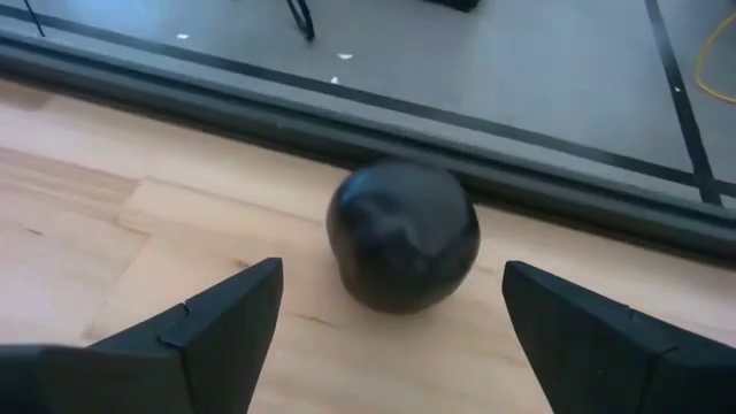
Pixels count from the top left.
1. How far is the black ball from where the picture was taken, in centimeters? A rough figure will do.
12
